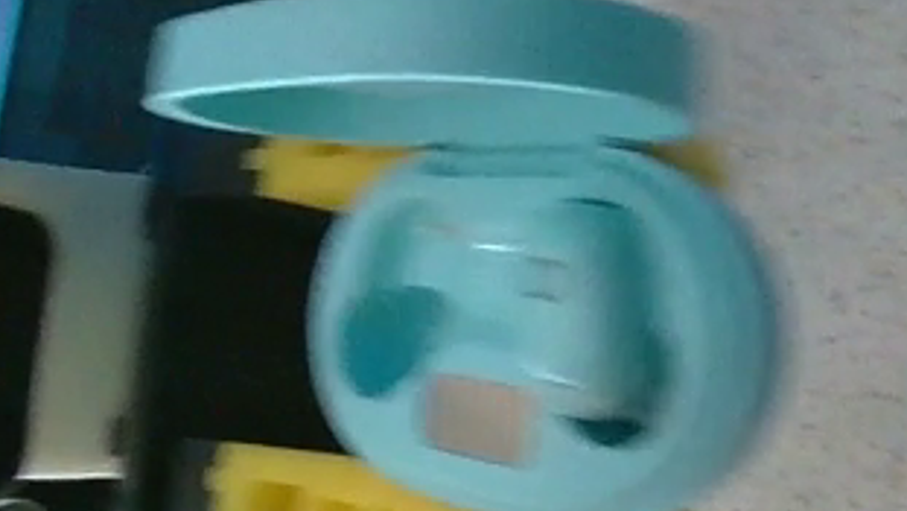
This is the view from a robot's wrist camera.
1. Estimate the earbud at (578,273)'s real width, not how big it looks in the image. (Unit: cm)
1.2 cm.
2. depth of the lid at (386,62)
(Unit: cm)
9.4 cm.
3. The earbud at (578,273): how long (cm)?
2.2 cm.
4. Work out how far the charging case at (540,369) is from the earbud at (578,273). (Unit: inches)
0.4 in.
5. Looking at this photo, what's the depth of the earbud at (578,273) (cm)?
11.2 cm.
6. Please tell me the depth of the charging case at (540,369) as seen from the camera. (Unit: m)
0.116 m.
